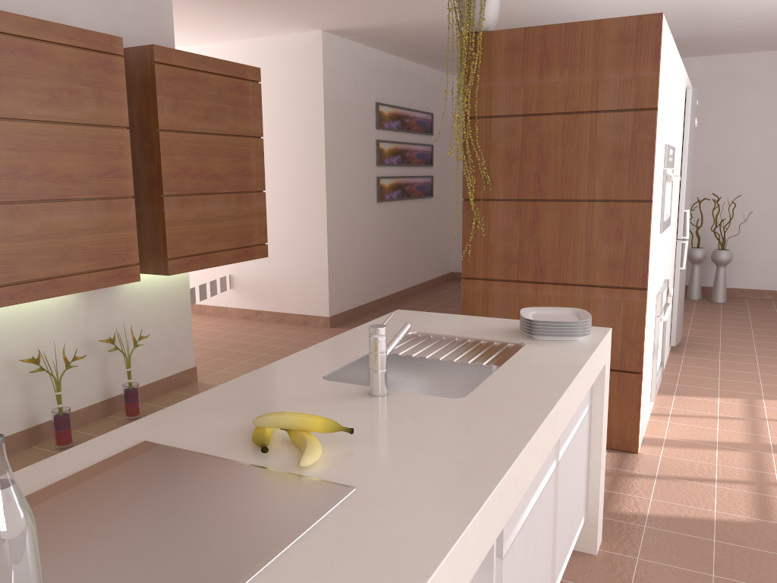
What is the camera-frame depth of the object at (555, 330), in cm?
223.6
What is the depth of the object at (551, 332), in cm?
223.8
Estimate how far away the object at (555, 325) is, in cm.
223.3
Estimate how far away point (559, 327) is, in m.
2.225
